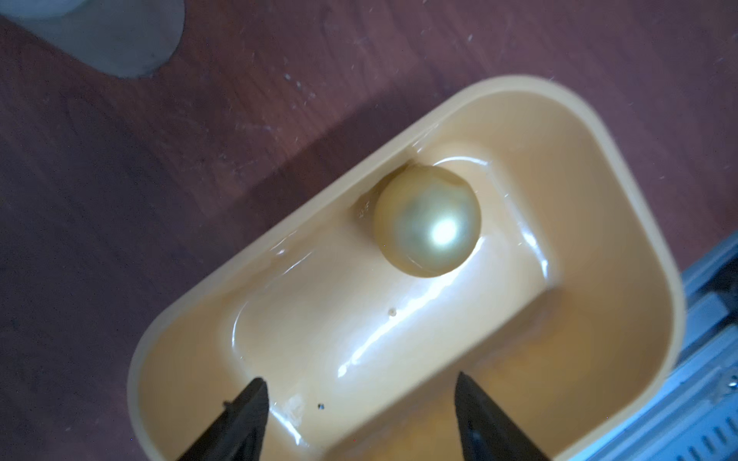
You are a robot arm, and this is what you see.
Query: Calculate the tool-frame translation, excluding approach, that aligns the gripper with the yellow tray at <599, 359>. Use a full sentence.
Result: The in-plane displacement from the gripper axis to the yellow tray at <599, 359> amounts to 5.1in right and 1.3in down.
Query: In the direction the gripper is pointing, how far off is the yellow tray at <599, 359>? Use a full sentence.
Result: The along-axis distance from the fingertips to the yellow tray at <599, 359> works out to 1.4in.
